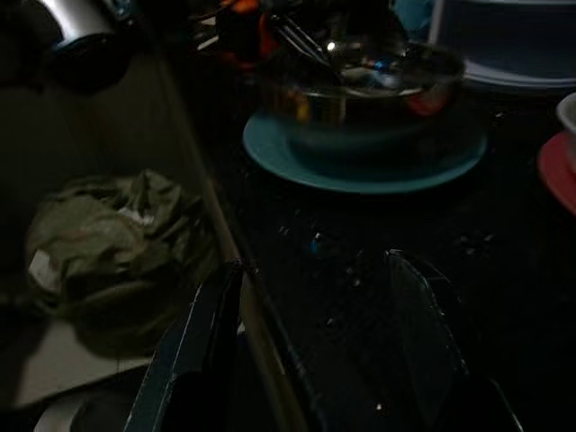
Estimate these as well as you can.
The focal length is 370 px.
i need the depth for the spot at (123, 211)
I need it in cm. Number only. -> 93.0
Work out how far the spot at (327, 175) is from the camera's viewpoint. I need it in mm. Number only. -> 275
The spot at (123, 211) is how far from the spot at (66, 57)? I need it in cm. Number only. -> 67.3
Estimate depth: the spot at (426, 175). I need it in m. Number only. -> 0.266
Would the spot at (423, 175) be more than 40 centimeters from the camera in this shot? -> no
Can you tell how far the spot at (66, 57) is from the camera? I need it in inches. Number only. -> 12.2
